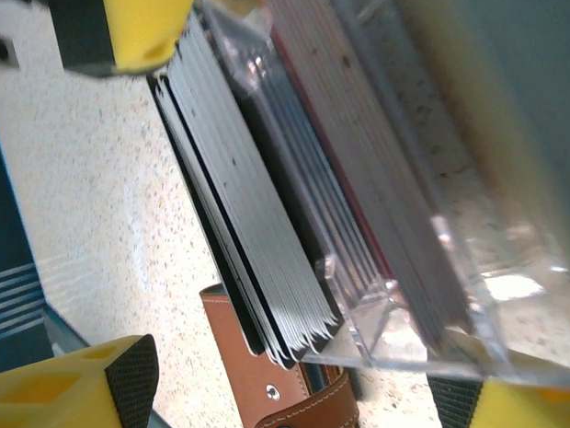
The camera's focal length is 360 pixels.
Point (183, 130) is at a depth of 0.09 m.
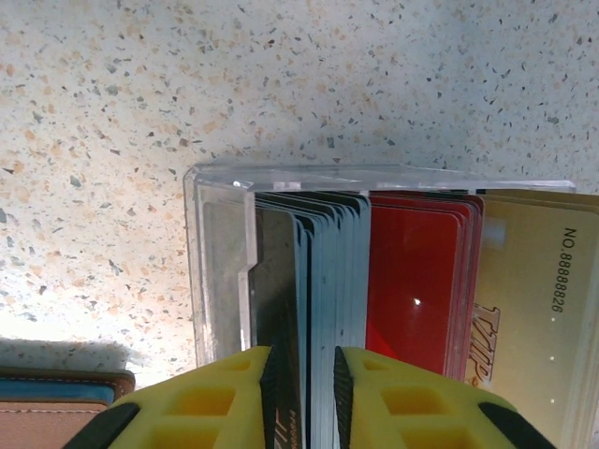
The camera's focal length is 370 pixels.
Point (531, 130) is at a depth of 0.18 m.
